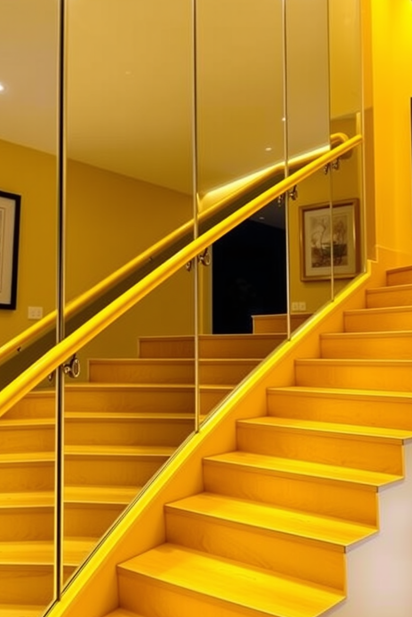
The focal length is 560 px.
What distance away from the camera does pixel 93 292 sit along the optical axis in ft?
11.0

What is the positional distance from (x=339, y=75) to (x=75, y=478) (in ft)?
11.4

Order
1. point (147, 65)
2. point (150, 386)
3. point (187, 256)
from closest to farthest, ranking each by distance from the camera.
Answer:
1. point (187, 256)
2. point (150, 386)
3. point (147, 65)

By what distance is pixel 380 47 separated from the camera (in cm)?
453

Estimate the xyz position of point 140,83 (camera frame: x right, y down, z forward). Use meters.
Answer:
(-0.46, -1.58, 3.90)

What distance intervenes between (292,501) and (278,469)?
5.5 inches

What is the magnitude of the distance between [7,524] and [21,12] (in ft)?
9.10

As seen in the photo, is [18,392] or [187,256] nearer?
[18,392]

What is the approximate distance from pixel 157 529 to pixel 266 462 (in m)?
0.56

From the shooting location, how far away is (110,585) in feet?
6.90

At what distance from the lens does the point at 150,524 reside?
2.30m

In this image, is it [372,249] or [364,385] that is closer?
[364,385]

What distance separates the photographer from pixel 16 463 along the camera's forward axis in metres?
2.65

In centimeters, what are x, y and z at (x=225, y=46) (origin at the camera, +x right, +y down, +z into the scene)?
(14, -193, 408)

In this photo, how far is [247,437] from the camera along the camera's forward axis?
2753mm

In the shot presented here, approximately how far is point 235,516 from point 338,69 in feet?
11.4

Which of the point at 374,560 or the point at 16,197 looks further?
the point at 16,197

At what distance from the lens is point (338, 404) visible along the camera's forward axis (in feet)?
8.98

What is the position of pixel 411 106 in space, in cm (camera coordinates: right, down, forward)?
(171, -168, 462)

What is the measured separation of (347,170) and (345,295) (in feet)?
3.50

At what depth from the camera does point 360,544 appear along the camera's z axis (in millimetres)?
1963

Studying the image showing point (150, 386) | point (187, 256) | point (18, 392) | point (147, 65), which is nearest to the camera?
point (18, 392)

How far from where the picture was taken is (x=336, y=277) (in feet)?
13.1
